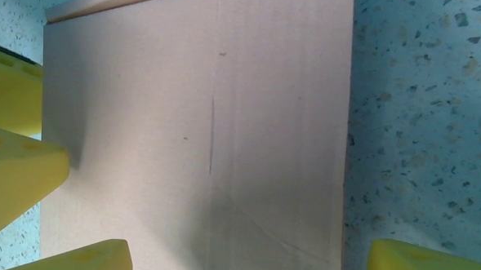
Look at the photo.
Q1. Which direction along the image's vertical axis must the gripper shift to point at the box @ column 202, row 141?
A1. up

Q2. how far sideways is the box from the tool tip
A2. 0.6 inches to the left

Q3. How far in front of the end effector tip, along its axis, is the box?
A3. 0.9 inches

